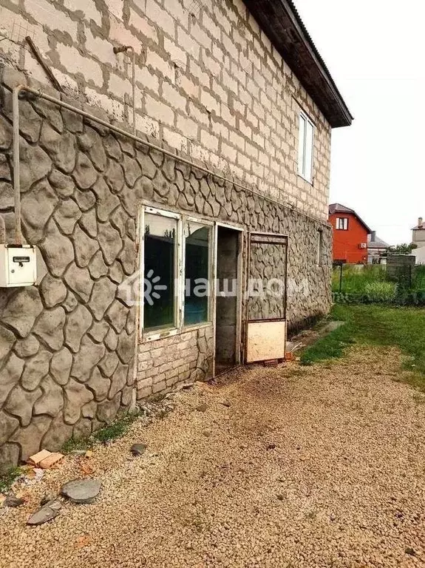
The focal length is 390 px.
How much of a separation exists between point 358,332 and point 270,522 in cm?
750

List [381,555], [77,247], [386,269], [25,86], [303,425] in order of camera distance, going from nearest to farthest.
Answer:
[381,555] → [25,86] → [77,247] → [303,425] → [386,269]

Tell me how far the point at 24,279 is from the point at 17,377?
722 mm

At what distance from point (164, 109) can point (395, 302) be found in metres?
13.1

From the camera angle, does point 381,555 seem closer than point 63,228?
Yes

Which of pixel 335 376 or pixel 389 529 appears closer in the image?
pixel 389 529

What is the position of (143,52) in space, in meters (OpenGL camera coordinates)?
(-0.69, 2.33, -3.97)

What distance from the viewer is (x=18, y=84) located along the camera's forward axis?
8.94 ft

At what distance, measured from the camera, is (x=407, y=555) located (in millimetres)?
2199

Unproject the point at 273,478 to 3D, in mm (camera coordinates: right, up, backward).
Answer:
(460, -1474, -2990)

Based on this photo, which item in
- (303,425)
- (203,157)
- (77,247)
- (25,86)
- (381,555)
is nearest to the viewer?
(381,555)

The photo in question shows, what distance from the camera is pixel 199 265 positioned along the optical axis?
5.25m

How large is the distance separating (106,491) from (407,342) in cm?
714

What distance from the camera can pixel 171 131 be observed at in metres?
4.46

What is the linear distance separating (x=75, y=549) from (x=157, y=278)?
270 cm

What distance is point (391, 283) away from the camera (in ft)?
54.4

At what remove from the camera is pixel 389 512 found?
2578mm

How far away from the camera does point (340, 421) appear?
410cm

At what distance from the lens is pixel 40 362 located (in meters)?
3.01

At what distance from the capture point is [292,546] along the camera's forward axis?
2254 mm

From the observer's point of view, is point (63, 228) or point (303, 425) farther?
point (303, 425)

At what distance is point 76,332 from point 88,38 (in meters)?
2.49

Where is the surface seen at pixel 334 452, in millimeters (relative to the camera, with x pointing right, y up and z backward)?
(1055, -1455, -3406)
